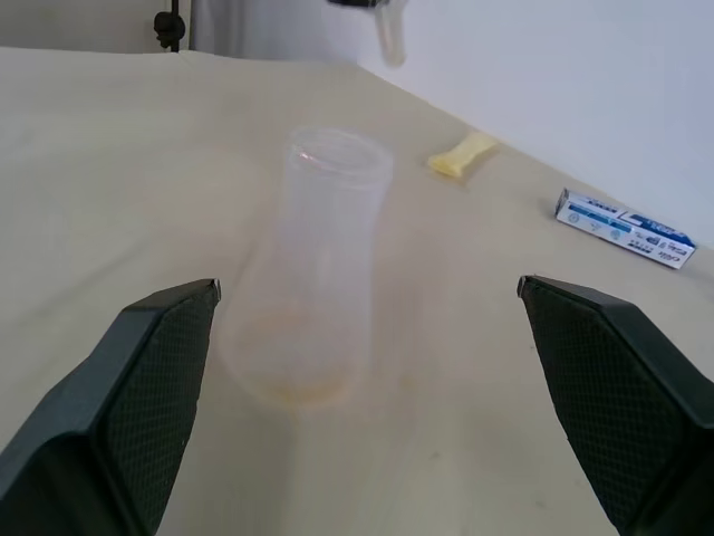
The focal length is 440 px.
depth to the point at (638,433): 6 centimetres
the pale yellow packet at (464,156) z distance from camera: 62 centimetres
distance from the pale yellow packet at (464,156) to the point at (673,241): 28 centimetres
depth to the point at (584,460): 8 centimetres
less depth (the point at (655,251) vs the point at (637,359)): the point at (637,359)
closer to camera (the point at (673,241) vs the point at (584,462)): the point at (584,462)
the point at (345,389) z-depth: 25 centimetres
